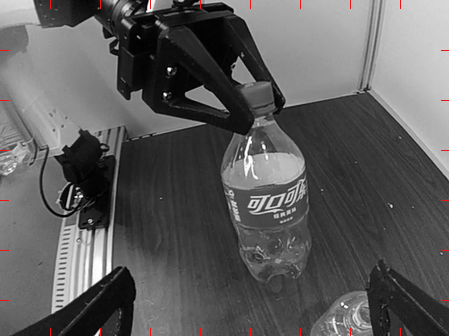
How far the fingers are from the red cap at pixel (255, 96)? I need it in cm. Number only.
11.2
